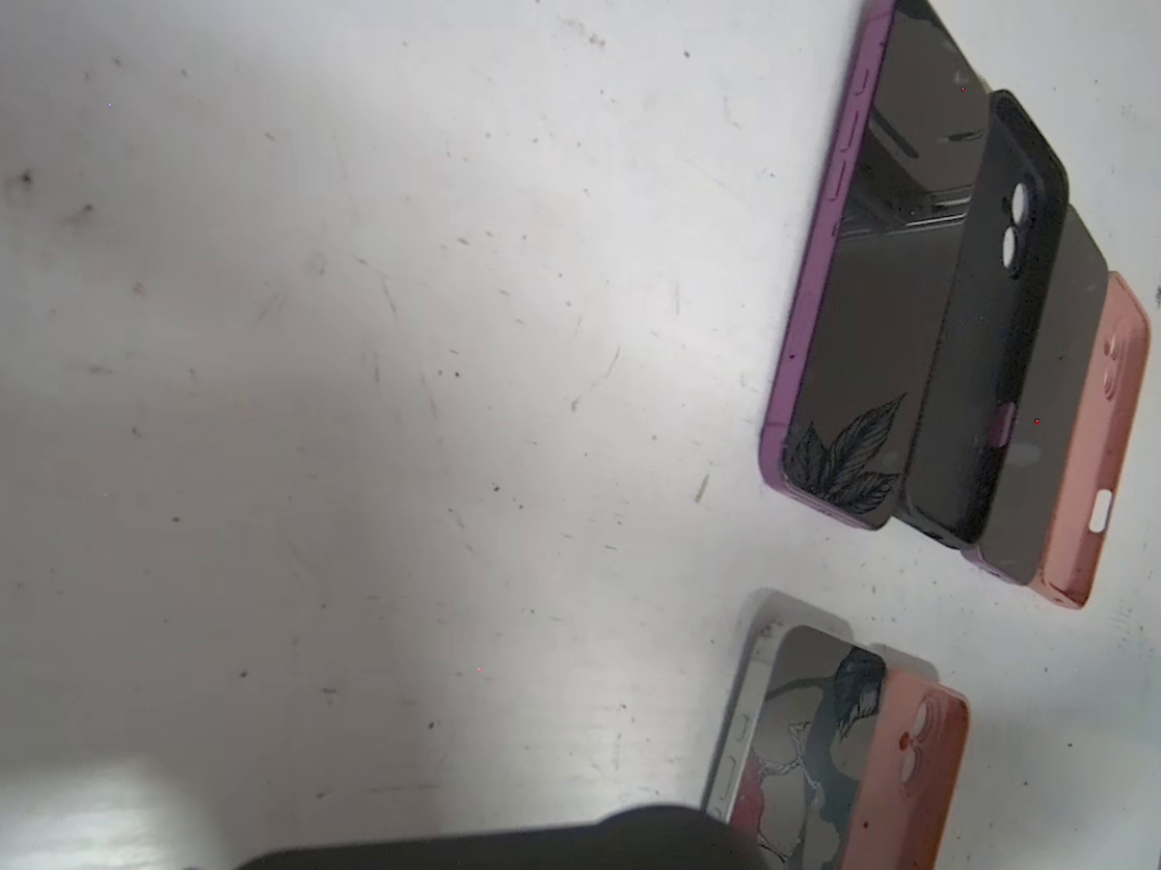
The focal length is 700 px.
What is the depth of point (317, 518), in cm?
12.9
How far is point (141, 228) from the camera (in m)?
0.108
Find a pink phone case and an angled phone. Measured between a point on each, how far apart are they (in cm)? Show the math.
Pink phone case: at (1110, 396), depth ≈ 37.2 cm
Angled phone: at (902, 162), depth ≈ 21.6 cm
Gap across the image ≈ 20.8 cm
Depth gap = 37.2 - 21.6 = 15.6 cm
Total distance = sqrt(gap across the image^2 + depth gap^2) = sqrt(20.8^2 + 15.6^2) = 26.0 cm
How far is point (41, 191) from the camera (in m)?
0.100
